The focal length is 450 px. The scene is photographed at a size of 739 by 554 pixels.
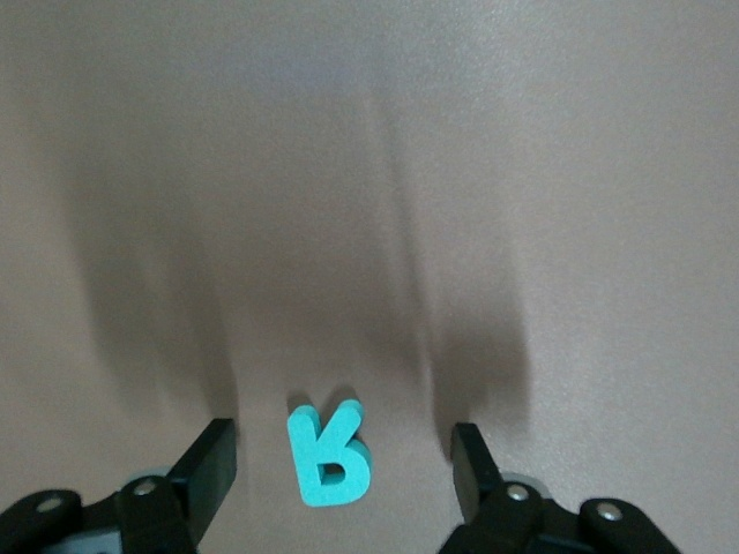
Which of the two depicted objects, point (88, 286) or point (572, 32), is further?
point (88, 286)

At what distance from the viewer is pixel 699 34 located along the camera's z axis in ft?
0.427

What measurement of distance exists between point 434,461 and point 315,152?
0.364 feet

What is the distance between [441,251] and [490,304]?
23 mm

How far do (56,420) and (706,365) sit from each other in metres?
0.225

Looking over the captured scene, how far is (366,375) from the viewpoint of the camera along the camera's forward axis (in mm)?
152

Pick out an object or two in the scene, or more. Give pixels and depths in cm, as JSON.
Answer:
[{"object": "teal letter", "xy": [329, 456], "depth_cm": 15.0}]

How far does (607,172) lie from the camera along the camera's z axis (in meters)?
0.137

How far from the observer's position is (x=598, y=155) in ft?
0.448

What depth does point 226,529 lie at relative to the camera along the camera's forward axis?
6.41 inches

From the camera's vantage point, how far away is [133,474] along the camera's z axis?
6.42 inches

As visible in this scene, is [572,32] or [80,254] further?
[80,254]

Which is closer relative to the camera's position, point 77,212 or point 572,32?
point 572,32

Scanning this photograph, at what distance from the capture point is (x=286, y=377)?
0.154m

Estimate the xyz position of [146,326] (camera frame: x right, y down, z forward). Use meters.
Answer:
(-0.080, 0.015, 0.157)

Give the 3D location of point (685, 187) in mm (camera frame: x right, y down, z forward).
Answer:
(95, -29, 135)

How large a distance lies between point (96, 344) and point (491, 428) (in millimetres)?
141

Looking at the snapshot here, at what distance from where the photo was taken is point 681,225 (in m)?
0.137
